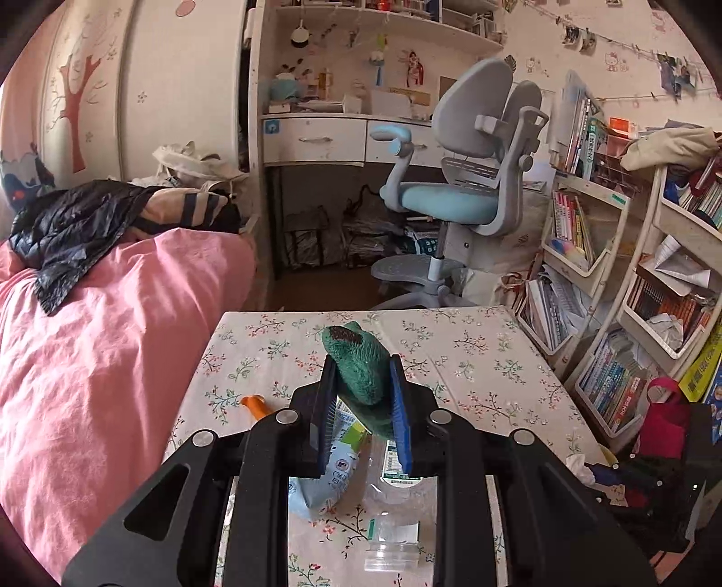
delta depth the surface at [475, 309] vs the surface at [472, 475]? Round it.

40 cm

Which is the closer of the two, the surface at [148, 365] or the surface at [202, 176]?

the surface at [148, 365]

quick q: the surface at [295, 95] farther from cam than the surface at [355, 170]?

no

In the actual world, the surface at [564, 386] is how far from the surface at [295, 95]? Round it.

161 cm

Work out how far the surface at [564, 386] is from the camera's viewpoint. Round it.

72 cm

